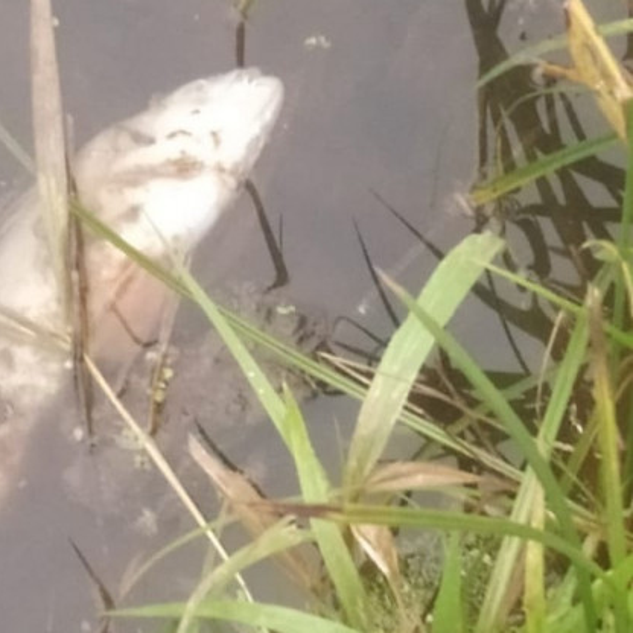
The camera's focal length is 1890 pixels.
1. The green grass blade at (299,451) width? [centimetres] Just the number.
1
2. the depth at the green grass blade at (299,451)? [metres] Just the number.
0.92
